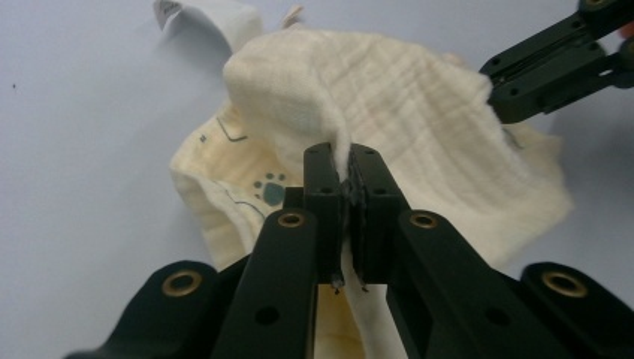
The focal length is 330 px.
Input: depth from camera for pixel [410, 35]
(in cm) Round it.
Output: Approx. 22 centimetres.
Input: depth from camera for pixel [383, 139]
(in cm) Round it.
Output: Approx. 11 centimetres.
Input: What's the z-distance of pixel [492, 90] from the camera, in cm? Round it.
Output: Approx. 12 centimetres.
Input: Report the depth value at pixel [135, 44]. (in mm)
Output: Approx. 179 millimetres.
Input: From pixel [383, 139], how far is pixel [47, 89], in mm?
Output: Approx. 167 millimetres.
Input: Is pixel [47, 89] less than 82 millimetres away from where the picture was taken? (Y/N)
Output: N.
